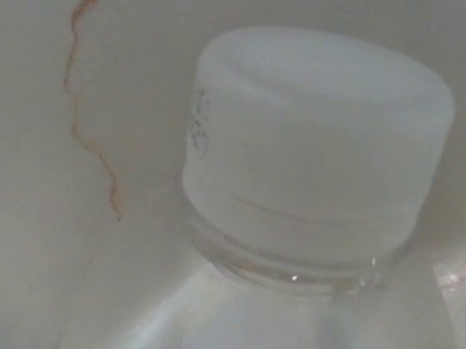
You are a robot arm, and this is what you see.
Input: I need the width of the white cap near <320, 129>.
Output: 1.8 in
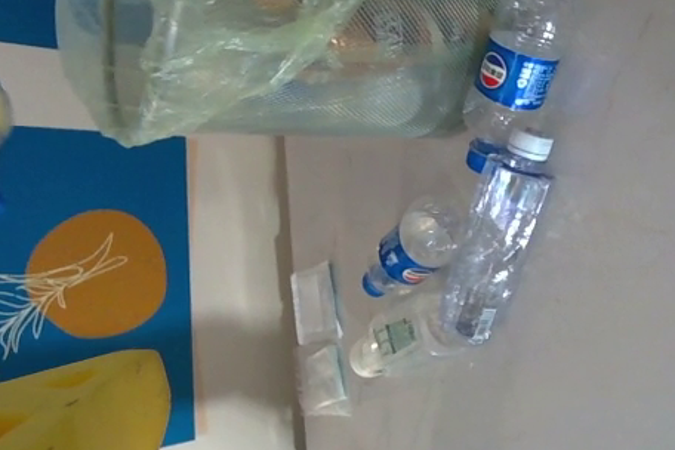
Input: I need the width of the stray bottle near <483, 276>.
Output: 1.9 in
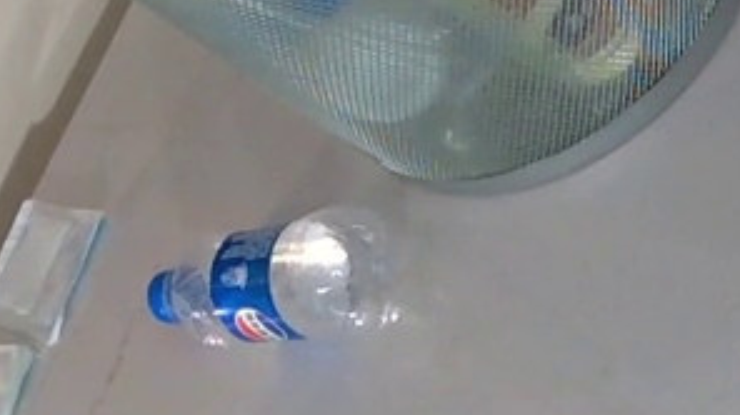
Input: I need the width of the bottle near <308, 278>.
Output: 2.0 in
